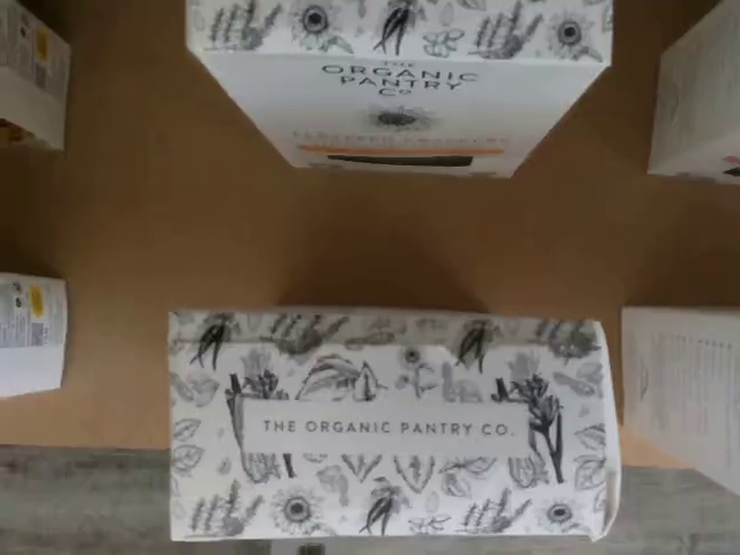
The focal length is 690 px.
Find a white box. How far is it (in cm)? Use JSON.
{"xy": [464, 87], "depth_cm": 22.0}
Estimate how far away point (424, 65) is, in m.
0.202
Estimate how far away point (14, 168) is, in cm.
38.3
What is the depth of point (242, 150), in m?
0.380
